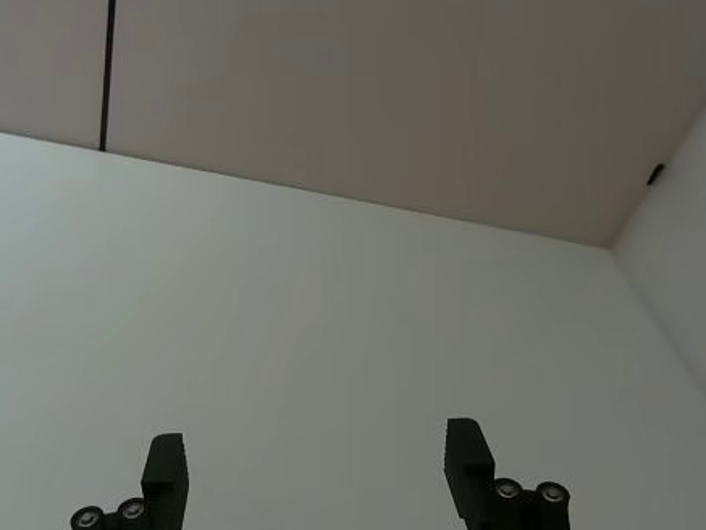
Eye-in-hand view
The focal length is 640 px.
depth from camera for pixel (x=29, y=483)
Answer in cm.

about 26.7 cm

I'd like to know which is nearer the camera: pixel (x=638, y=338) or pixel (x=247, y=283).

pixel (x=247, y=283)

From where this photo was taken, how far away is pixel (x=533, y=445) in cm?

about 37.6 cm

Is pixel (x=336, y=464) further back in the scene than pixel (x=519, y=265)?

nope

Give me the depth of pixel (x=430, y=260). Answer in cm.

about 46.7 cm

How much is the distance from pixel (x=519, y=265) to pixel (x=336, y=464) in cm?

about 24.0 cm

